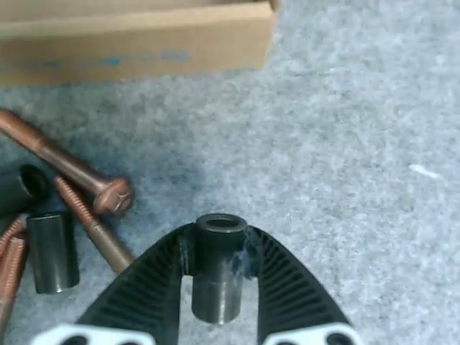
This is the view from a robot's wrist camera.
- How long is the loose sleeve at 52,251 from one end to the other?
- approximately 34 millimeters
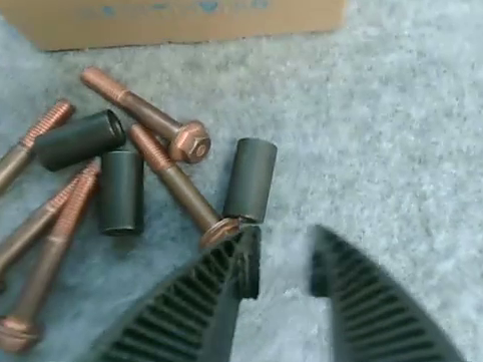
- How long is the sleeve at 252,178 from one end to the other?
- approximately 34 millimeters
